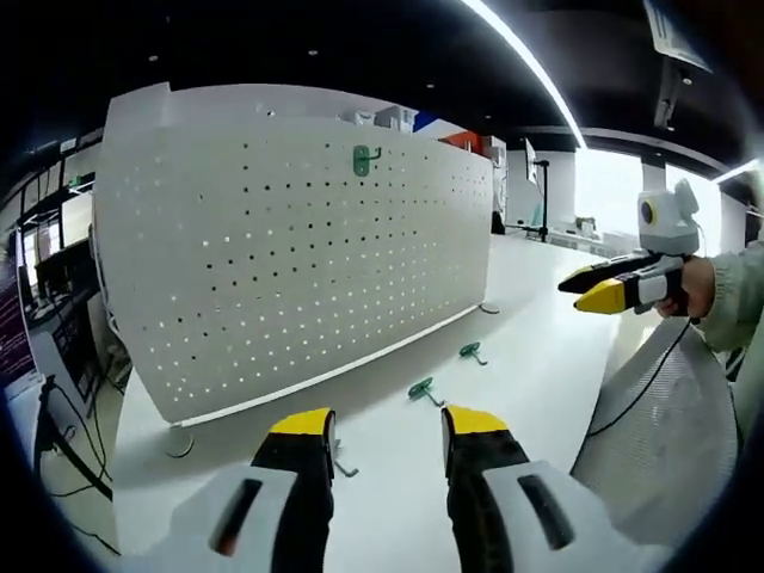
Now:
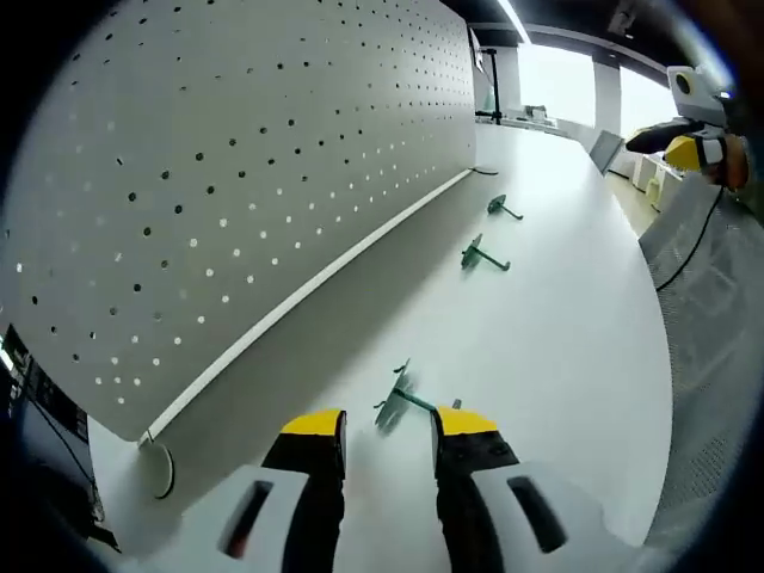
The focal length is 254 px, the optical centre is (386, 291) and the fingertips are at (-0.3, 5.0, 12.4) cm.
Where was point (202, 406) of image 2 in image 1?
[228, 422]
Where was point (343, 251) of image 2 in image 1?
[350, 360]
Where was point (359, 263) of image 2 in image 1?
[359, 370]
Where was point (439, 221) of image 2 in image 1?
[429, 351]
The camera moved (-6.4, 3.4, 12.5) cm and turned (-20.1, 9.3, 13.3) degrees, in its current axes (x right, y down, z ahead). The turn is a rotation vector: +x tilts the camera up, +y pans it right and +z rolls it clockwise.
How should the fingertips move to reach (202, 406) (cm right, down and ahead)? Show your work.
Match in image 1: (228, 422)
Lens distortion: too large to triangulate
Depth by eye ~ 14.8 cm
Right of the camera ~ -14.8 cm
Down from the camera ~ 9.3 cm
Offset = (right, down, depth) - fingertips = (-14.8, 9.3, 14.8) - (-0.3, 5.0, 12.4) = (-14.5, 4.3, 2.4) cm
Would closing now pinch that exact spot? no
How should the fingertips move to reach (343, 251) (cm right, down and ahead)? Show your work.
Match in image 1: (350, 360)
Lens distortion: too large to triangulate
Depth by eye ~ 25.8 cm
Right of the camera ~ -4.5 cm
Down from the camera ~ -4.2 cm
Offset = (right, down, depth) - fingertips = (-4.5, -4.2, 25.8) - (-0.3, 5.0, 12.4) = (-4.2, -9.2, 13.4) cm
Would closing now pinch that exact spot? no
